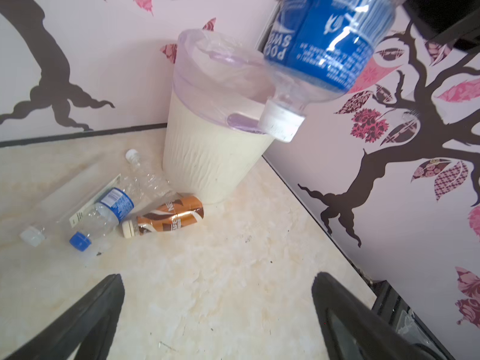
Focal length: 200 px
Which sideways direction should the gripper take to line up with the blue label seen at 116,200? left
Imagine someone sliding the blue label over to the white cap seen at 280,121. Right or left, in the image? right
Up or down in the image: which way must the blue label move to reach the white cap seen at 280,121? up
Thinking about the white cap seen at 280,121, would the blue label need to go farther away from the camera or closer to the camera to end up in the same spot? closer
